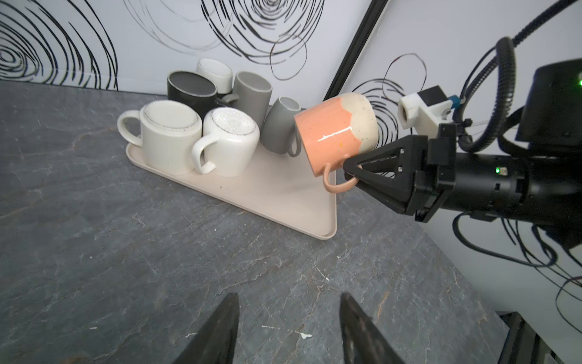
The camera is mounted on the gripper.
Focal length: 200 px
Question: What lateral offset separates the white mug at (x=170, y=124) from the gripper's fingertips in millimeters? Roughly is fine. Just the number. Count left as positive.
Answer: 166

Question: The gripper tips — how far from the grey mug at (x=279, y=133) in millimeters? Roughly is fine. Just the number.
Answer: 388

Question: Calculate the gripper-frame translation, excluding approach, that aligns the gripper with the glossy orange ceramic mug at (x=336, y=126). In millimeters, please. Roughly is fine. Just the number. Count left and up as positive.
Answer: (-61, 36)

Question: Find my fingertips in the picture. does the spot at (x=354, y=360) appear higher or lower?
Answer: lower

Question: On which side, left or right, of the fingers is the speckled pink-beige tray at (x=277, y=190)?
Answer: left

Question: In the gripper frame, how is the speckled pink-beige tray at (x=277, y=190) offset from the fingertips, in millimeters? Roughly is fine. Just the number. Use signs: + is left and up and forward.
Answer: (18, -102, 296)

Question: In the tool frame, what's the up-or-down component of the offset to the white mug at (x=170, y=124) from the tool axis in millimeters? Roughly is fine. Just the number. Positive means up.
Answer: 30

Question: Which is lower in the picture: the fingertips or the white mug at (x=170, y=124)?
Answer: the fingertips

